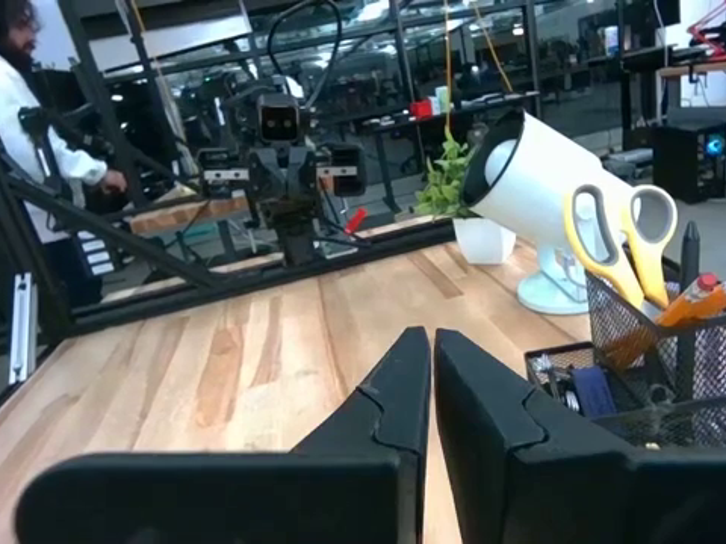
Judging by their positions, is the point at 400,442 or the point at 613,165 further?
the point at 613,165

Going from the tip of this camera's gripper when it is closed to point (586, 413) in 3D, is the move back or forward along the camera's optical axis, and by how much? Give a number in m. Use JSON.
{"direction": "forward", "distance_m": 0.203}

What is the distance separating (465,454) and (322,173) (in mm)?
525

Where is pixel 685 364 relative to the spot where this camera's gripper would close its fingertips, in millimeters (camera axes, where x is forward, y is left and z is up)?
(146, -157, -33)

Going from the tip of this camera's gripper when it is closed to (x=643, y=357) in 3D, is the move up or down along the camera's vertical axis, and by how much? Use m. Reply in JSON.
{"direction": "down", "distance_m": 0.033}

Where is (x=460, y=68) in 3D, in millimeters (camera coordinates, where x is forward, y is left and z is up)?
(4443, -899, 1871)

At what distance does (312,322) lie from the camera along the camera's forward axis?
1.973 feet

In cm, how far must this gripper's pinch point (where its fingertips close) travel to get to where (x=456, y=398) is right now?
2.4

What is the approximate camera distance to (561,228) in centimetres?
45.1

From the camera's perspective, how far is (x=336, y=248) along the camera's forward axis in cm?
77.1

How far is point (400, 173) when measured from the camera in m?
5.129

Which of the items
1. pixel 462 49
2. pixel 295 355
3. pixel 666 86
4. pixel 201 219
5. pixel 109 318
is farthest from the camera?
pixel 462 49

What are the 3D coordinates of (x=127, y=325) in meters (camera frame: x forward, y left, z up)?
(0.733, 0.340, -0.078)

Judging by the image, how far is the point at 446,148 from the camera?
23.96 inches

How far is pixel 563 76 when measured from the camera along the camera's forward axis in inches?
176.00

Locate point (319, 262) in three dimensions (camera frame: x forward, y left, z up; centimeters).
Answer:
(75.8, 6.5, 1.5)

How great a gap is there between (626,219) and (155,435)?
424 millimetres

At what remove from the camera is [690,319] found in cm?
23.9

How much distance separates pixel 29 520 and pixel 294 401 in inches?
16.75

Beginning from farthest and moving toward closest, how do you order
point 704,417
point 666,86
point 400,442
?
point 666,86 > point 704,417 > point 400,442

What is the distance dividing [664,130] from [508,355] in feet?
11.554

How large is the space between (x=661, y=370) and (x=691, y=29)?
164.91 inches

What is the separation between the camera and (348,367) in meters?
0.482

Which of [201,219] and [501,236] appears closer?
[501,236]

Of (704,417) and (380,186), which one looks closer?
(704,417)

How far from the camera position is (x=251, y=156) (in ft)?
1.820

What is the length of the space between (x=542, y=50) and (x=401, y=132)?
4.897 ft
